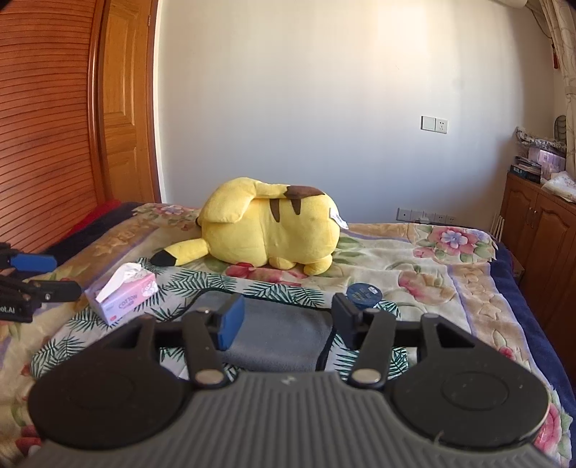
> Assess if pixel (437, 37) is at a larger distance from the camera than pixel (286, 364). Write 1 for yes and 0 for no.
1
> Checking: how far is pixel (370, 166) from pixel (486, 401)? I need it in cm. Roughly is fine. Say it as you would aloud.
One hundred sixty-one centimetres
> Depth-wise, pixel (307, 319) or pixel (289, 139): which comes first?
Pixel (307, 319)
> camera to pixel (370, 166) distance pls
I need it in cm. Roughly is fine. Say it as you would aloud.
One hundred fifty-two centimetres
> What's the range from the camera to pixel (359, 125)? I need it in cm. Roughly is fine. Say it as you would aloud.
One hundred forty-three centimetres
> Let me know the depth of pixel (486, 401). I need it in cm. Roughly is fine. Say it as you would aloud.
Four centimetres
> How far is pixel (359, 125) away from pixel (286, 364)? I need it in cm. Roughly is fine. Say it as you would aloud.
One hundred forty-one centimetres
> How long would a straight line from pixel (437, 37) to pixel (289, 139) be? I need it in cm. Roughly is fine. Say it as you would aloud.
One hundred seventeen centimetres
